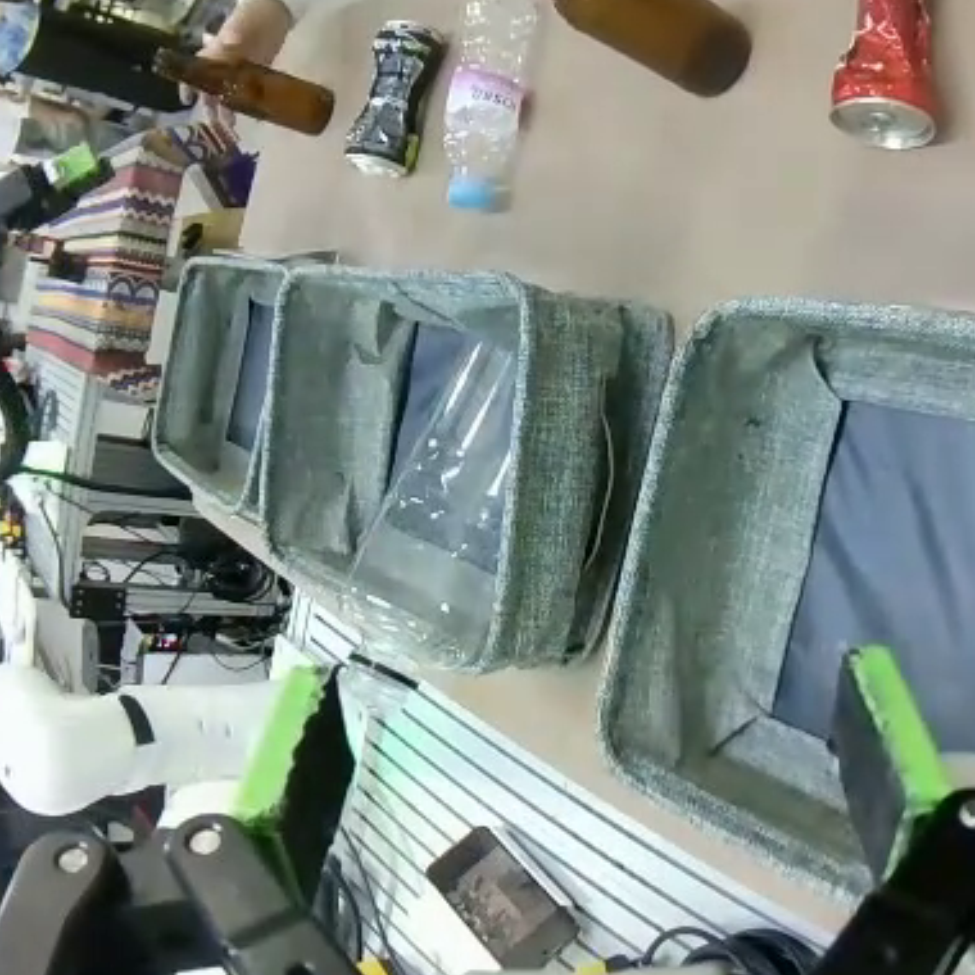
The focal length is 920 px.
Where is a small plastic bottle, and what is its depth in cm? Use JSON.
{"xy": [501, 21], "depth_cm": 68.5}
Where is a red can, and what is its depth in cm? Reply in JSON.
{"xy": [883, 96], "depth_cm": 39.5}
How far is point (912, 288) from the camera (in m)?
0.423
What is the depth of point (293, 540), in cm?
69.1
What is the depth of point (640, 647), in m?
0.414
